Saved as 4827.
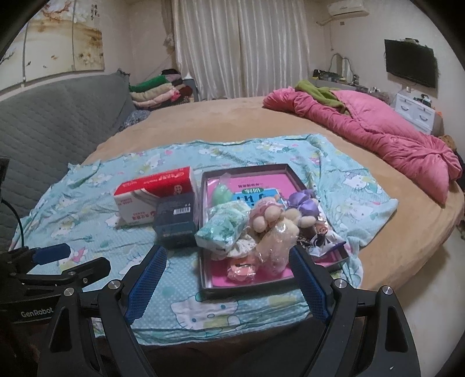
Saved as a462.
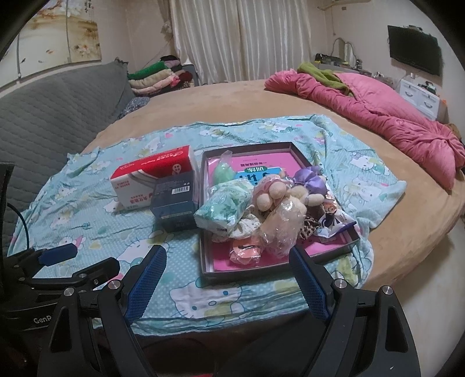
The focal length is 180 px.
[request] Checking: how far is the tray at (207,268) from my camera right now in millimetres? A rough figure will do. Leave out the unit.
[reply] 223
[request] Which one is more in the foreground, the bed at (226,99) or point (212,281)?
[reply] point (212,281)
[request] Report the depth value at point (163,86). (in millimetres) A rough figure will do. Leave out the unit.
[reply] 1563
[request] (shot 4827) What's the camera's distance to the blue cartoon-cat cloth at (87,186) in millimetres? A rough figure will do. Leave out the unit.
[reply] 525
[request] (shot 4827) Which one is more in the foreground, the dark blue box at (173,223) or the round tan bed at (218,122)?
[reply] dark blue box
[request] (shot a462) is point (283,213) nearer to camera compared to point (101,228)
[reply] Yes
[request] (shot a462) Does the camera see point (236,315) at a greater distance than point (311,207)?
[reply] No
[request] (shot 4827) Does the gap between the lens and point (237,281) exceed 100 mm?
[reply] Yes
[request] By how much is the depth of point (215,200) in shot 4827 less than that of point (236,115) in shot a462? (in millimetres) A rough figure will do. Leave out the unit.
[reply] 341
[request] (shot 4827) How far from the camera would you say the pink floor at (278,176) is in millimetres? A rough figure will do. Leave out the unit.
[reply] 453
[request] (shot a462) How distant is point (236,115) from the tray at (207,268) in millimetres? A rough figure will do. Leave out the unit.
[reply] 651
